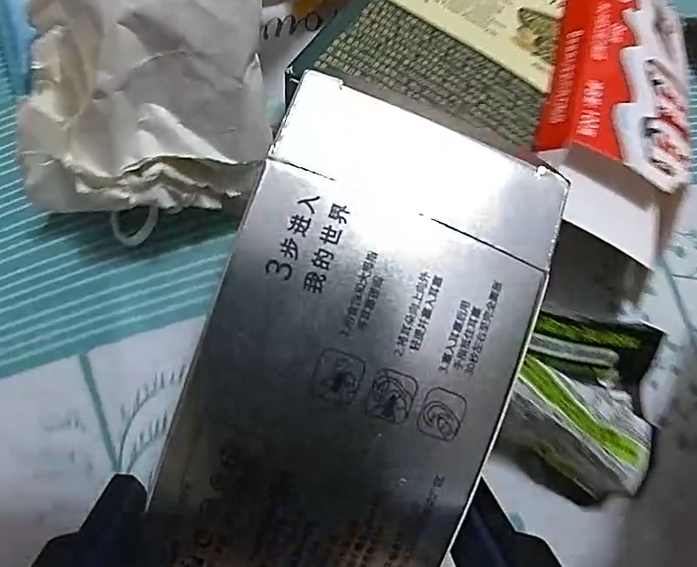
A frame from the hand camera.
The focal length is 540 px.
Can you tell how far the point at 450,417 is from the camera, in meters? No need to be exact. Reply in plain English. In camera coordinates, the point at 450,417 has a depth of 0.08 m.
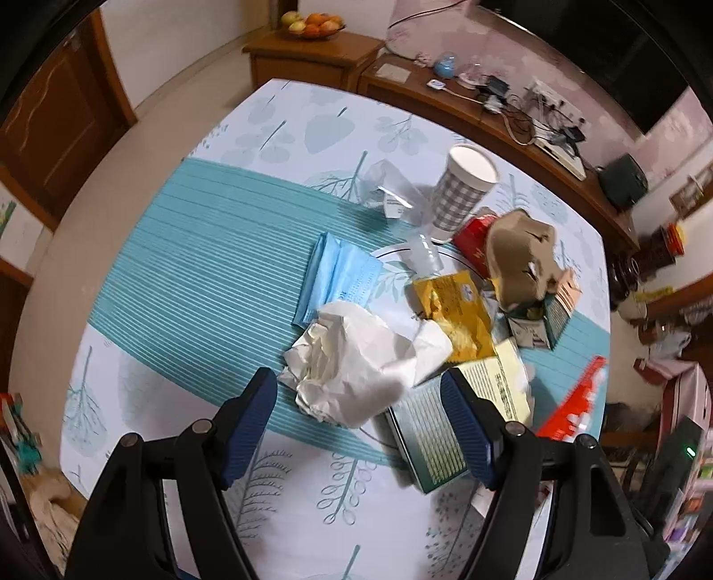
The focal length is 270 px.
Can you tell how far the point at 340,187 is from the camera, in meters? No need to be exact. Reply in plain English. In camera coordinates, the point at 340,187 has a depth of 0.27 m.
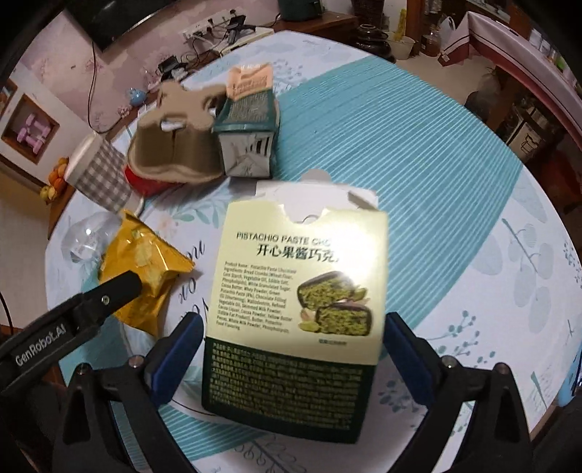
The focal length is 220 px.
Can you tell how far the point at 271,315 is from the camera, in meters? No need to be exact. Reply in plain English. In camera coordinates, the point at 271,315 has a depth of 0.11 m.
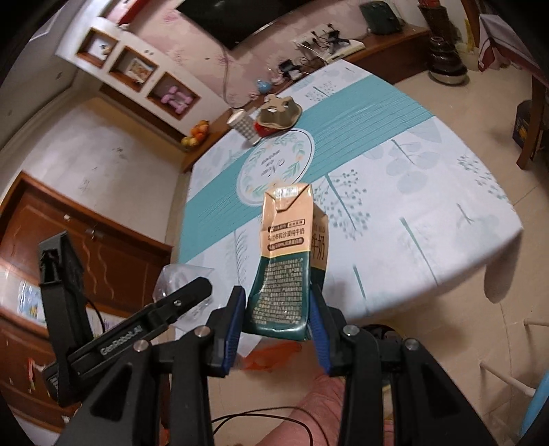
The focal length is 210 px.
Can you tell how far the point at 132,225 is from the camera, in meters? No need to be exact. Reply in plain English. In camera coordinates, the point at 132,225 has a depth of 1.91 m.
